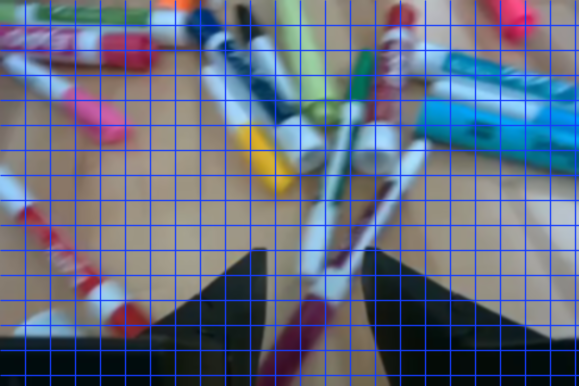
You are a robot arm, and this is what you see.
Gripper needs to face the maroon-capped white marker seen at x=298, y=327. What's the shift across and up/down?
left: 5 millimeters and down: 25 millimeters
